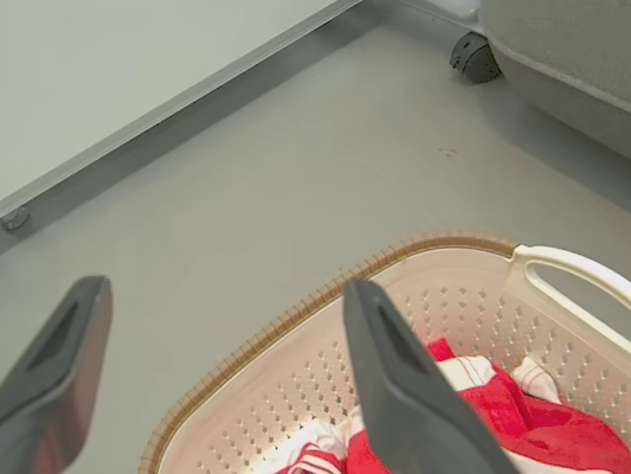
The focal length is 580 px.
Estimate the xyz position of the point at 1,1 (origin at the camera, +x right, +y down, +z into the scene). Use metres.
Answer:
(-0.306, -0.234, 0.534)

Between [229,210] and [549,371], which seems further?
[229,210]

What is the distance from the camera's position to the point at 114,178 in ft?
2.474

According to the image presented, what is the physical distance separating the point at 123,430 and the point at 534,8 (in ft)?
1.715

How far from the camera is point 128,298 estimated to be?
618mm

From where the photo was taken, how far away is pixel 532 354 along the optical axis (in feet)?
1.423

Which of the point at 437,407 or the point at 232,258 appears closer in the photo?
the point at 437,407

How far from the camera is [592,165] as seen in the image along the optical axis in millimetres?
635

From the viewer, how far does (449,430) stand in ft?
0.259

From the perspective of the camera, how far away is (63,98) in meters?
0.626

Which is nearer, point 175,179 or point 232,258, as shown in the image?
point 232,258

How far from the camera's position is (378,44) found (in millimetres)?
830

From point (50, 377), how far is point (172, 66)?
0.668 metres

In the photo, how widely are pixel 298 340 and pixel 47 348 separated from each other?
323 mm

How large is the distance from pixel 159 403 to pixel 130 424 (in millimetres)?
34

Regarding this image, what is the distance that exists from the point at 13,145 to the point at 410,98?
476mm

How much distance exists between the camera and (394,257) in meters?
0.410

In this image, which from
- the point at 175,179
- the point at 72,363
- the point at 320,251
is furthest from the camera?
the point at 175,179

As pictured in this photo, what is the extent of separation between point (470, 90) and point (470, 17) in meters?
0.084

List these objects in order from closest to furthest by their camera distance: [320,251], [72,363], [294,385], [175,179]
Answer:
[72,363] < [294,385] < [320,251] < [175,179]

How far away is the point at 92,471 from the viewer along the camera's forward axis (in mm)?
495

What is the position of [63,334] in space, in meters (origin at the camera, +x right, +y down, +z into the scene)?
(-0.040, 0.015, 0.086)

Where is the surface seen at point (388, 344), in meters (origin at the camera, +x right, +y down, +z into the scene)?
(0.011, 0.017, 0.093)
